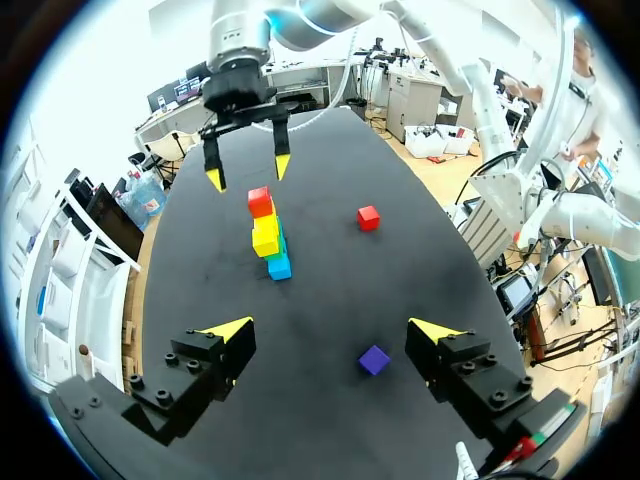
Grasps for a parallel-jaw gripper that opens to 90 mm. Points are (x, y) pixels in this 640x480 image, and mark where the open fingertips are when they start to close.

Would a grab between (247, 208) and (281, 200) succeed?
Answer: Yes

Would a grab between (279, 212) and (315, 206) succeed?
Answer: No

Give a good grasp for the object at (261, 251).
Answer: [[247, 221], [281, 213]]

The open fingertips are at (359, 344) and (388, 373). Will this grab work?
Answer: Yes

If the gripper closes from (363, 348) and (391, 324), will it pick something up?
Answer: No

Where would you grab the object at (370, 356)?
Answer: [[357, 373], [385, 348]]

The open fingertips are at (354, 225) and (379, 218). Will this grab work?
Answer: Yes

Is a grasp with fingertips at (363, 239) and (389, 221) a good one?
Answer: No

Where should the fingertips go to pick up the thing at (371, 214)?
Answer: [[353, 227], [381, 217]]

